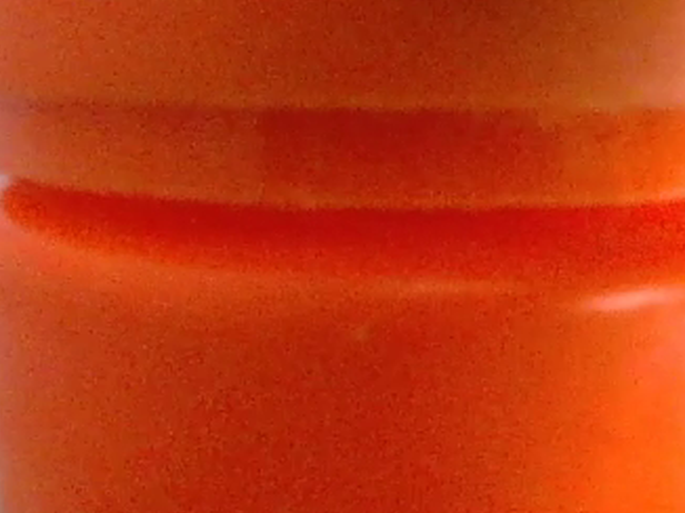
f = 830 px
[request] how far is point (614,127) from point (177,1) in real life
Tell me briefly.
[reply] 2.4 centimetres
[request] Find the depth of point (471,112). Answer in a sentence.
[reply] It's about 4.3 centimetres away.
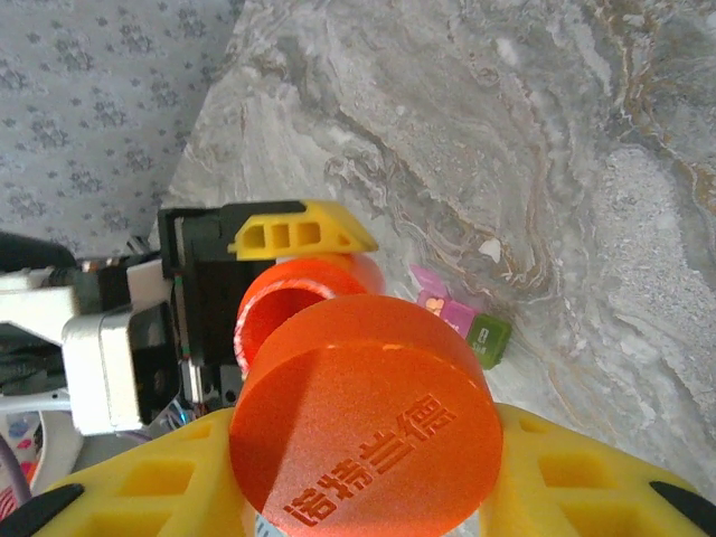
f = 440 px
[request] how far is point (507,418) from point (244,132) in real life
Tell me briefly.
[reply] 60.1 centimetres
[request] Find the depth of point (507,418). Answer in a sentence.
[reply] It's about 8.4 centimetres away.
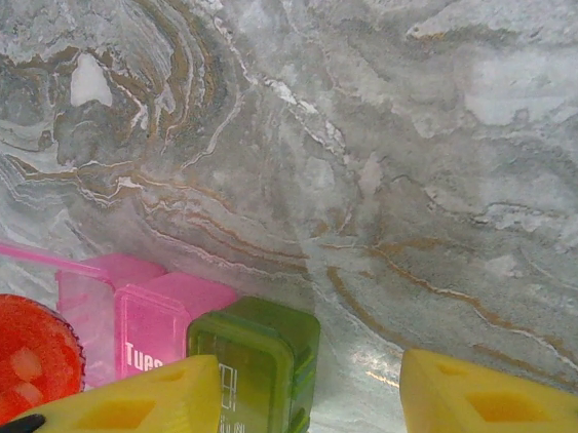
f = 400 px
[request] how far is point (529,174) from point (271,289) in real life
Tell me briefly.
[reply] 7.2 centimetres
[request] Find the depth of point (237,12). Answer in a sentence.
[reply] It's about 10.9 centimetres away.
